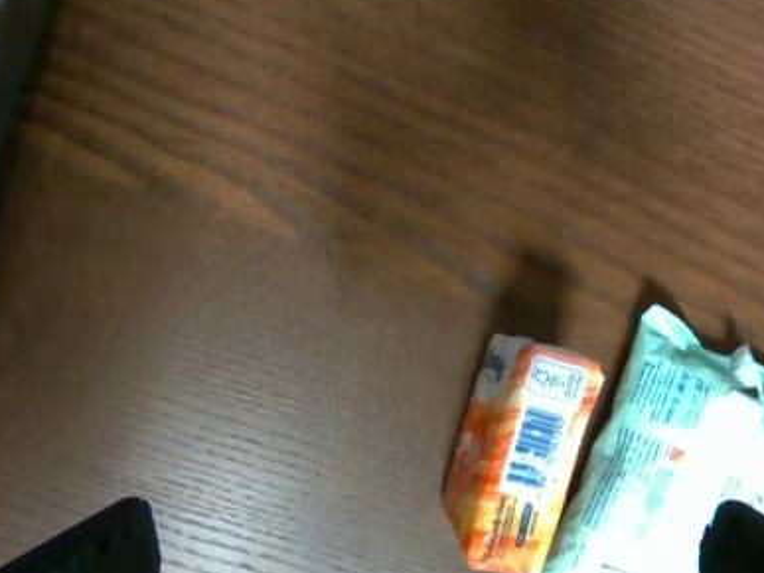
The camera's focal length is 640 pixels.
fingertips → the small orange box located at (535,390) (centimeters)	11.4
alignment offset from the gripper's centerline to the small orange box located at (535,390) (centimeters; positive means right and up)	3.5, -4.0
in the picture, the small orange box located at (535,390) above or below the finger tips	above
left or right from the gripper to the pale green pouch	right
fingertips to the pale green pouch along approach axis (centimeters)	11.9
